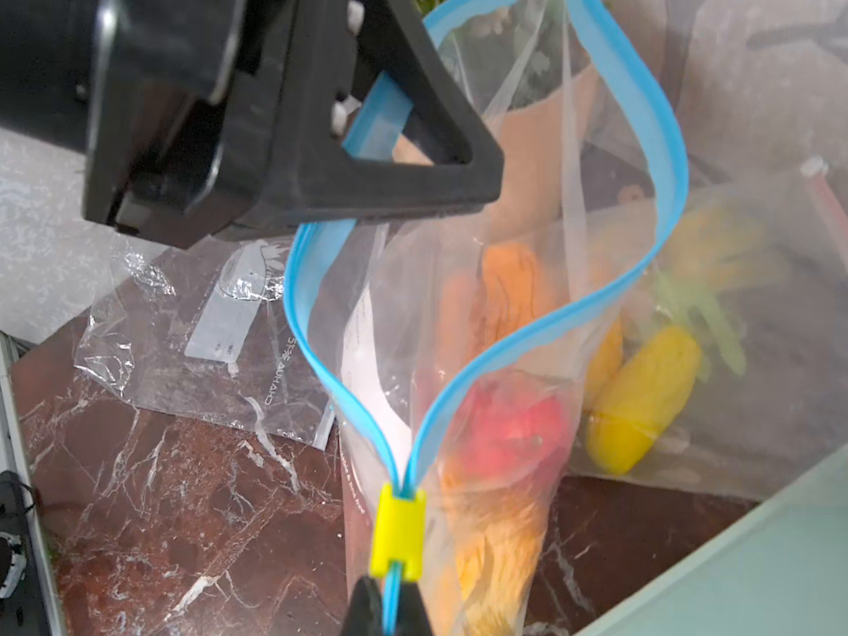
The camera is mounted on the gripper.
Quick one: lateral offset from the jaws to the yellow slider near (x=400, y=531) (cm)? Leave out the unit. Count right as positive.
0.3
According to the camera on the gripper, do we move up or down to point at the yellow slider near (x=400, y=531)?
up
Please report the distance between the lens and the yellow slider near (x=400, y=531). [cm] Leave out the unit.
8.6
